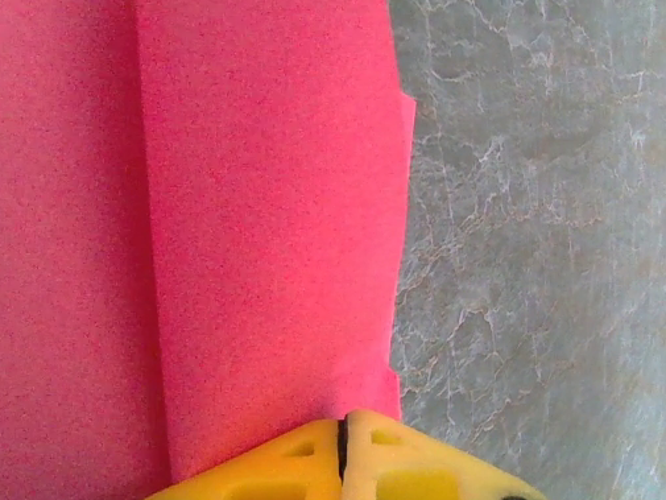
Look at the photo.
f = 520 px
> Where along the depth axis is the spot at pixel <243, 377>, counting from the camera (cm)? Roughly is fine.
I'd estimate 8 centimetres.
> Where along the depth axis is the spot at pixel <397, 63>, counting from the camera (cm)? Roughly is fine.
11 centimetres or so.
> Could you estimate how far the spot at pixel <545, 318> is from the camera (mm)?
That's 179 millimetres.
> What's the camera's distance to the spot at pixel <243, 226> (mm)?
75 millimetres, roughly.
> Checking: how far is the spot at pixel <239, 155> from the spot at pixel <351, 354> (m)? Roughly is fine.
That's roughly 0.04 metres.
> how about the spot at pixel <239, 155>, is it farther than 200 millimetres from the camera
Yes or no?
No.
